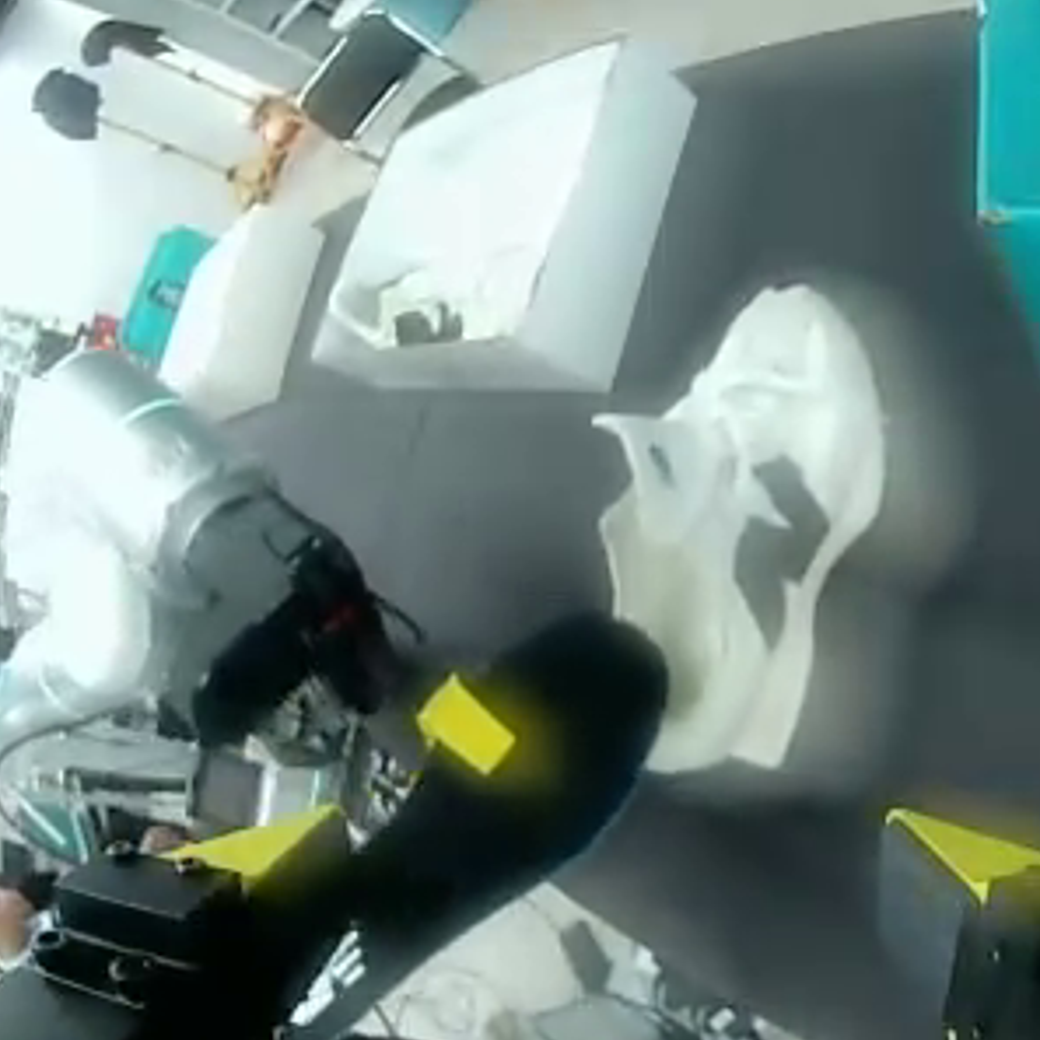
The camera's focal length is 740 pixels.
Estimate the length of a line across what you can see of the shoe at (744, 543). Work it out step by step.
Real size ≈ 25.8 cm
Endpoints: (737, 321), (751, 762)
Size in the image = √((751 − 737)² + (762 − 321)²) = 441 px
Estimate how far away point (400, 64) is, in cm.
137.2
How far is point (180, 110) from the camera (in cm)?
333.7
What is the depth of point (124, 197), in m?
3.253
